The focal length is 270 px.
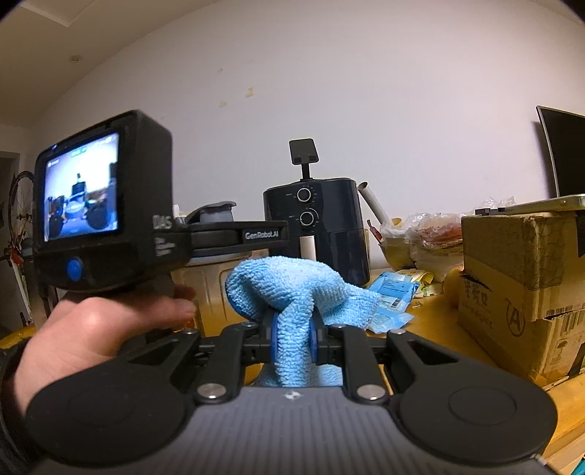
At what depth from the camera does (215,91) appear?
46.26 inches

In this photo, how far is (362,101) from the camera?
1.035 metres

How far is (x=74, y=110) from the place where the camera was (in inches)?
56.64

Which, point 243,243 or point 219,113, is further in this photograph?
point 219,113

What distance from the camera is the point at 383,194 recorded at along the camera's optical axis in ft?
3.468

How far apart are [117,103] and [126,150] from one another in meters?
1.858

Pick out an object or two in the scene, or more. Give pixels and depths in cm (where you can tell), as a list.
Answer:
- blue cloth (296,296): 11.9 cm
- cardboard box (523,278)
- yellow table (439,322): 39.5 cm
- see-through container (208,289)

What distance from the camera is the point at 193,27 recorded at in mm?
1173

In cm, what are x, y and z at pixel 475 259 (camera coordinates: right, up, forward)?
(25.8, -1.8, 31.6)

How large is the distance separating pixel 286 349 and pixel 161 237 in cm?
7.4

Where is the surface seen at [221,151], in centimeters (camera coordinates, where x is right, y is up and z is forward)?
(-32.2, 44.9, 119.1)

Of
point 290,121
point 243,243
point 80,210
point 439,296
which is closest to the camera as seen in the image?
point 80,210

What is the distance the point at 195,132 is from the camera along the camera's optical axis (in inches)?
47.79

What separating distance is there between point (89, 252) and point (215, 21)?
5.665ft

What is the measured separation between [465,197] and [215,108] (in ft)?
4.044

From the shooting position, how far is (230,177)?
3.907 feet

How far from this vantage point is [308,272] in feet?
0.431

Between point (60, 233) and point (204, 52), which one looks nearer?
point (60, 233)
